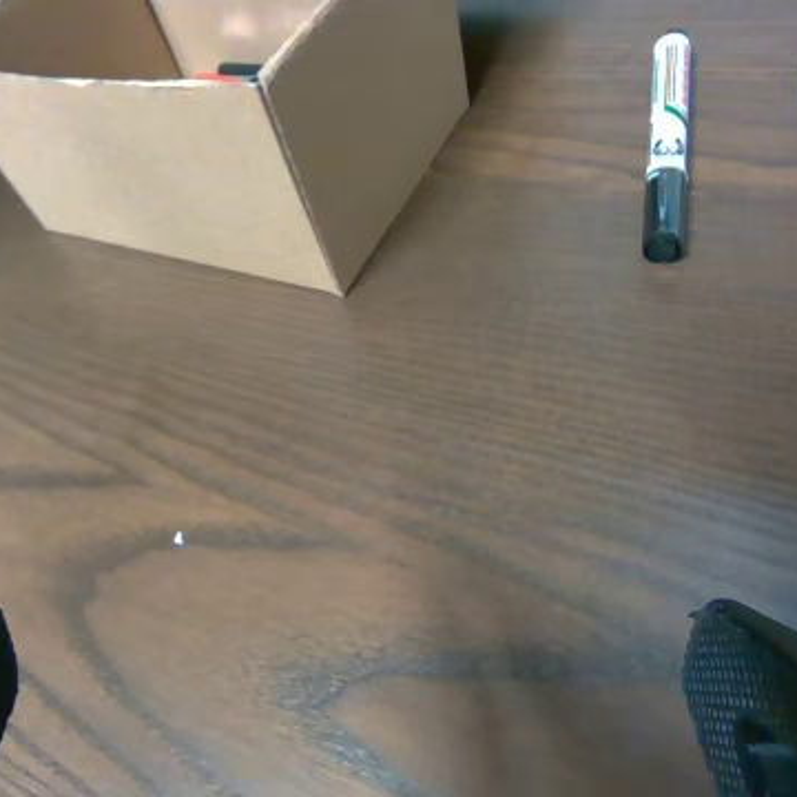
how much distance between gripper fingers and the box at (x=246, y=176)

0.204 metres

